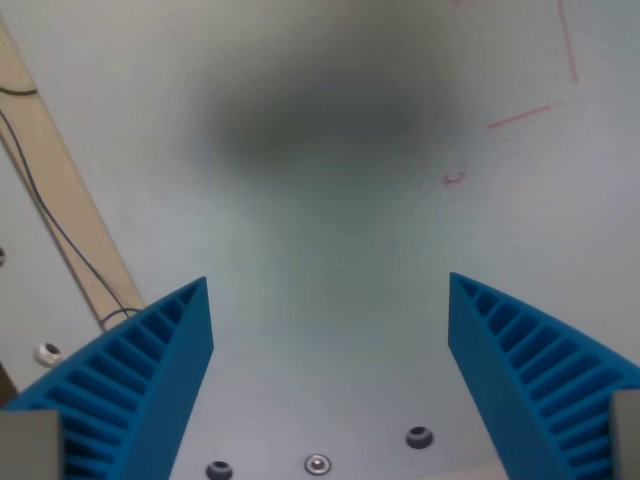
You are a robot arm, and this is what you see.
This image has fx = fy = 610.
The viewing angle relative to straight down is 20°.
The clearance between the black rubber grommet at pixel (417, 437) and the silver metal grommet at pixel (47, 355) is 220 millimeters.
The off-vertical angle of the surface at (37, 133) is 89°.
